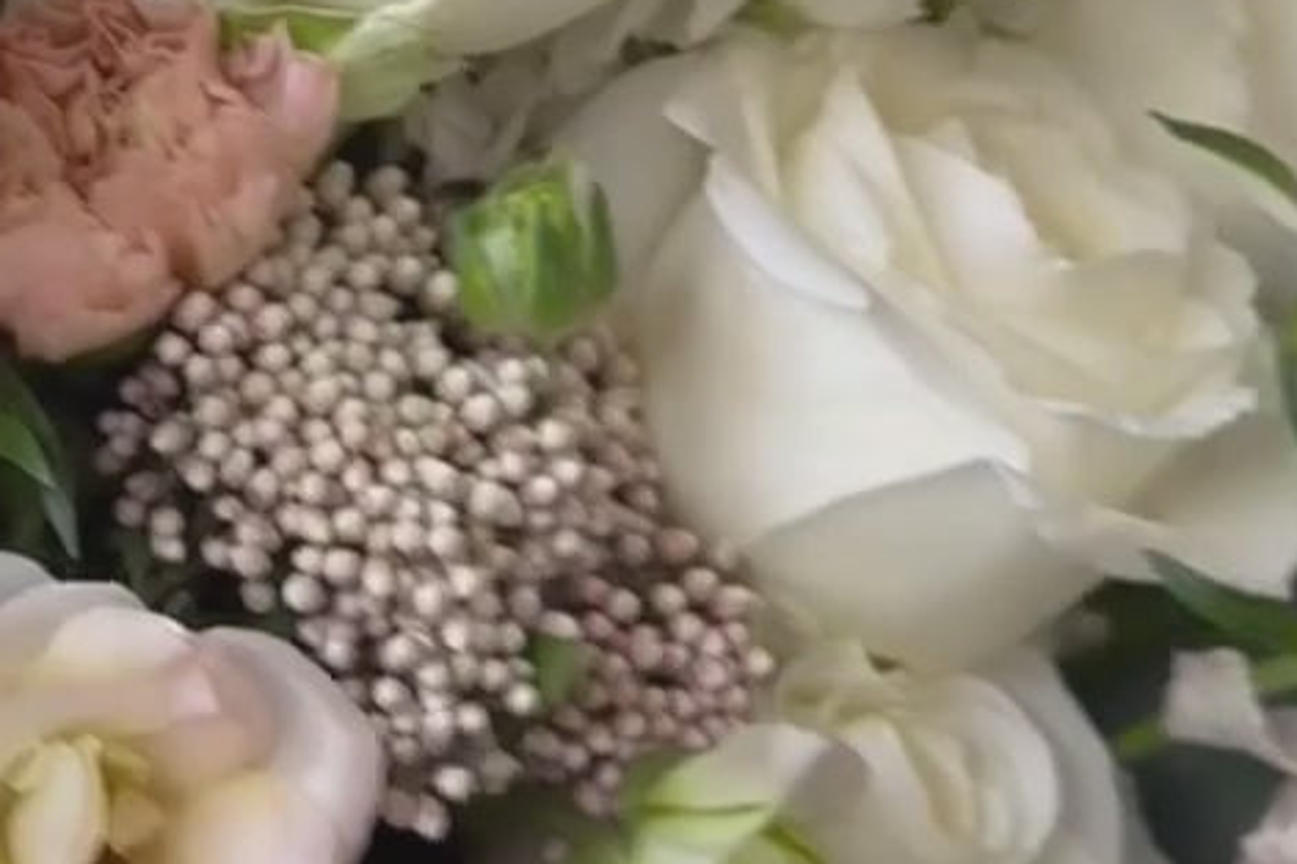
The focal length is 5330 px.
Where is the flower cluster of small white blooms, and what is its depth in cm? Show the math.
Location: (434, 514)
Opposite edges: (191, 299), (710, 746)
Size in pixels = sqrt((710 - 191)^2 + (746 - 299)^2) = 685 px
True size ≈ 6.7 cm
Distance = focal length * true size / size in pixels = 5330 * 6.7 / 685 = 52.1 cm
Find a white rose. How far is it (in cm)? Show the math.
Location: (936, 338)
Opposite edges: (594, 106), (1287, 575)
Size in pixels = sqrt((1287 - 594)^2 + (575 - 106)^2) = 837 px
True size ≈ 8.5 cm
Distance = focal length * true size / size in pixels = 5330 * 8.5 / 837 = 54.1 cm
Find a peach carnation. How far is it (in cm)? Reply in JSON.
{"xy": [97, 164], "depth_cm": 51.5}
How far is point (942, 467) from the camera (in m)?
0.526
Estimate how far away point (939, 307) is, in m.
0.533
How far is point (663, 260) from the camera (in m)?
0.548
